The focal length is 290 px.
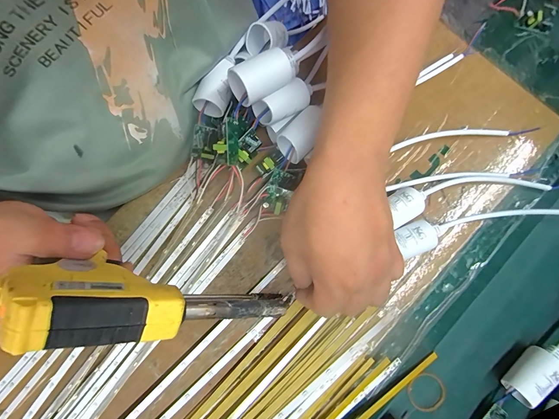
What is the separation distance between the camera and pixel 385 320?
237 millimetres

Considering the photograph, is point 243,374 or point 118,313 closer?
point 118,313

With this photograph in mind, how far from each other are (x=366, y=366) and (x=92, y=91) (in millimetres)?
312

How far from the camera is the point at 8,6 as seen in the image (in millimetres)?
170

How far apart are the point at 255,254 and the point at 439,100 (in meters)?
0.244

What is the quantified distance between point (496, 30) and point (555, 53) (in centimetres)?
6.6

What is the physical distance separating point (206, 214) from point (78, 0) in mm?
172

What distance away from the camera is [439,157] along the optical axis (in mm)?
288

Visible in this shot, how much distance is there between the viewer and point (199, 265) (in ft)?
0.859

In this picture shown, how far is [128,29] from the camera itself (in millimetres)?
208

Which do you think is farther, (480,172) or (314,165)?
(480,172)

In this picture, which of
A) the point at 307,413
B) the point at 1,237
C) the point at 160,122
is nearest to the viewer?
the point at 1,237

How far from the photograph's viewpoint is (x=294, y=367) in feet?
0.770

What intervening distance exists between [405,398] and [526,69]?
0.353m

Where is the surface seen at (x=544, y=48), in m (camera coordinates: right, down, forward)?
(0.281, -0.171, 0.311)

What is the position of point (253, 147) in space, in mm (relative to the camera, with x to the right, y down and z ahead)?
(-22, -52, 248)

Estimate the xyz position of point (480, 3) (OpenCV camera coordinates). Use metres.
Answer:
(0.218, -0.223, 0.319)

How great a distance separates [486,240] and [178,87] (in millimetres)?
312

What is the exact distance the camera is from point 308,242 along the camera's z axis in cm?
19.0

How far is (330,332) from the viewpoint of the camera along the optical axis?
0.791ft

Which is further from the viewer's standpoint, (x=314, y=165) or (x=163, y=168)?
(x=163, y=168)

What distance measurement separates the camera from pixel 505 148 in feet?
0.937

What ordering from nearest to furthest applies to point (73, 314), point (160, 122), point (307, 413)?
point (73, 314), point (307, 413), point (160, 122)
